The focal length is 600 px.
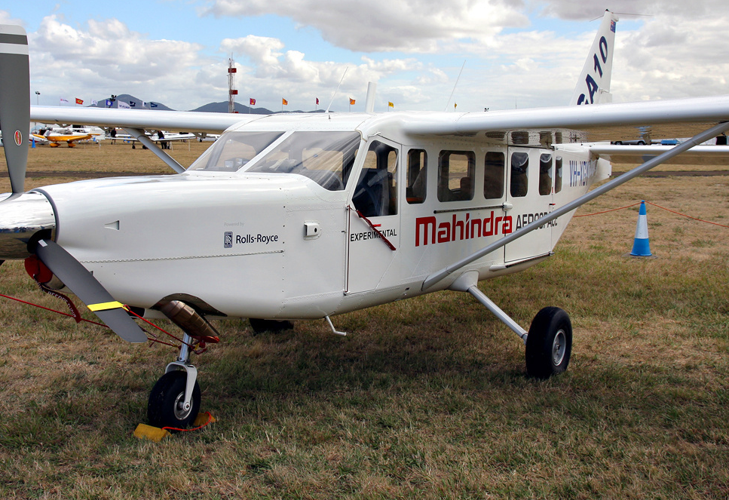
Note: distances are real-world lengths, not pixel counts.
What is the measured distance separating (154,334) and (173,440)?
2497mm

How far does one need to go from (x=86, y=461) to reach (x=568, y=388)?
3.82 metres

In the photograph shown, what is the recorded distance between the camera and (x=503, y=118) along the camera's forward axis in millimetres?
5336

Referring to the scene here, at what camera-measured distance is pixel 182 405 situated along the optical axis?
429 centimetres

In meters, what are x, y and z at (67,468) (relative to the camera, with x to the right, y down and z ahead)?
(-1.86, 1.37, 3.76)

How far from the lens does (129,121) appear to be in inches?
308

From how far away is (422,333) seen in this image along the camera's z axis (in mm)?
6818

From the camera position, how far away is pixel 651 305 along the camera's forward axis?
781 centimetres

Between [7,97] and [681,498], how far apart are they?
189 inches

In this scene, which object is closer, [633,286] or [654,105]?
[654,105]

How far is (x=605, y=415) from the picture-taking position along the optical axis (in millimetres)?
4644

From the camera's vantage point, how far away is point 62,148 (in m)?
49.7

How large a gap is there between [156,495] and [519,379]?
326cm

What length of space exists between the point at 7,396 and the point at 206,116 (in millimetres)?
4250

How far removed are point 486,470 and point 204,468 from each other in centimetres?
178

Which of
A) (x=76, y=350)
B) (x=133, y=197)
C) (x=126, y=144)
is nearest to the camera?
(x=133, y=197)

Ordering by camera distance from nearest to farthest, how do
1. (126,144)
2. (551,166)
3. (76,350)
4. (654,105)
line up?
(654,105), (76,350), (551,166), (126,144)

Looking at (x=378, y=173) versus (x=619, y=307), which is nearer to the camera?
(x=378, y=173)

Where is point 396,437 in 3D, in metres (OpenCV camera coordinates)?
(0.22, 1.31, 4.25)

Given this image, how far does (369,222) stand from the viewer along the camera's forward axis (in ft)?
16.2

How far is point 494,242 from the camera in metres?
6.14

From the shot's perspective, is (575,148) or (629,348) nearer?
(629,348)

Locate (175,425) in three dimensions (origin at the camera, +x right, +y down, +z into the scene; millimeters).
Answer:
(-1330, 1232, 4217)
